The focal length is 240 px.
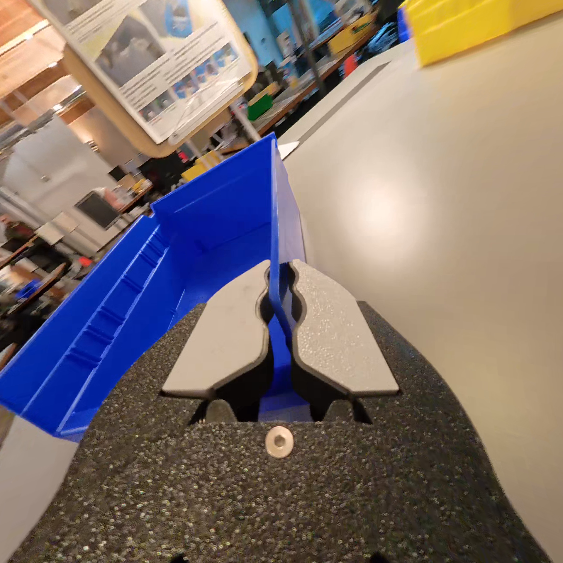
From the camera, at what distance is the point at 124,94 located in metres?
0.477

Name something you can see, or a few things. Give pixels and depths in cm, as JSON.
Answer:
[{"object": "poster board", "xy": [158, 67], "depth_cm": 48.8}, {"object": "grey table", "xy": [426, 243], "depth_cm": 19.5}, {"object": "empty blue bin", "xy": [195, 243], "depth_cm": 37.7}]

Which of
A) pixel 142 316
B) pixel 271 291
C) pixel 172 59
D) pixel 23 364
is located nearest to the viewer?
pixel 271 291

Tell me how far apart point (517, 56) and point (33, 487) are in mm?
769

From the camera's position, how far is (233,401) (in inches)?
2.69

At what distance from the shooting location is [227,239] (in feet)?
1.217

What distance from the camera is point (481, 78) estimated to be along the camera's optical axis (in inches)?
12.47

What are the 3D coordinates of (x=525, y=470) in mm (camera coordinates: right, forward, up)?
(101, 98, -78)

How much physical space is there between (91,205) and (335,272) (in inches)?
115.02

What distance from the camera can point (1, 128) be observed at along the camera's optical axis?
4.542 metres

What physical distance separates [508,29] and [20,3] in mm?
6153

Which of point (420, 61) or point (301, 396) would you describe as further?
point (420, 61)

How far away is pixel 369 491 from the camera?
4.3cm

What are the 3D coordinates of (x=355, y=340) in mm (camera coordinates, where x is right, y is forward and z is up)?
(24, 78, -19)

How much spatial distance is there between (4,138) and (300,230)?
7.466 m

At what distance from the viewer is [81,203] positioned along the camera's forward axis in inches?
88.84

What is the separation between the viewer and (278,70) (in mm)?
2130

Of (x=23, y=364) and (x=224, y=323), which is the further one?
(x=23, y=364)
